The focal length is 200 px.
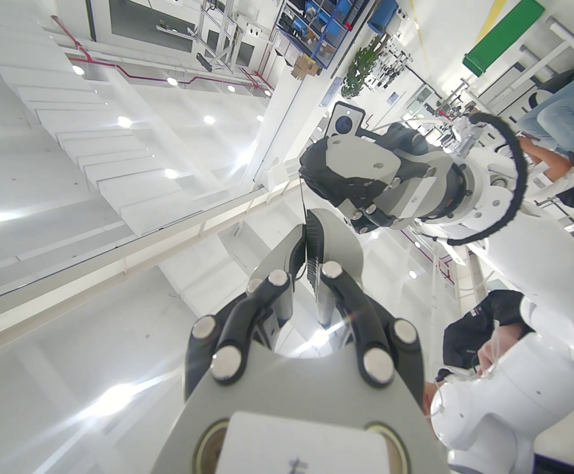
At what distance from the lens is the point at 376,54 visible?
15.662 ft

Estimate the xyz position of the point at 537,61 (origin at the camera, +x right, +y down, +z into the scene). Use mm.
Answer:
(2565, -1766, 2170)

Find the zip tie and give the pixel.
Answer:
[304, 202]

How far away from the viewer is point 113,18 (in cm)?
334.9

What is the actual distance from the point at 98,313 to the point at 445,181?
16.256 ft

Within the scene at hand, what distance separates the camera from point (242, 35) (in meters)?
3.48

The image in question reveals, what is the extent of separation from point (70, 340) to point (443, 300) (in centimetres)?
876.3

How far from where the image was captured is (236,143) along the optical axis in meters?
5.39

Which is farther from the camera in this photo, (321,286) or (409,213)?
(409,213)

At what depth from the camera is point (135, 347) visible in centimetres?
341.4

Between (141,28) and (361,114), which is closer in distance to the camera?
(361,114)

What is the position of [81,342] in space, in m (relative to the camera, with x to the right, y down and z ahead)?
(-3.378, 1.829, 3.019)

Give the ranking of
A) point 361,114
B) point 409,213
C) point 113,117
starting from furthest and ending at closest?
1. point 113,117
2. point 361,114
3. point 409,213

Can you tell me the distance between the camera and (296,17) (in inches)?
154.72

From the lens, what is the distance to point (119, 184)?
3.53m

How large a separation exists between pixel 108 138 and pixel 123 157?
372 millimetres

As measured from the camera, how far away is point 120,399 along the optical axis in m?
2.97

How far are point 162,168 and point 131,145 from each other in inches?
22.87
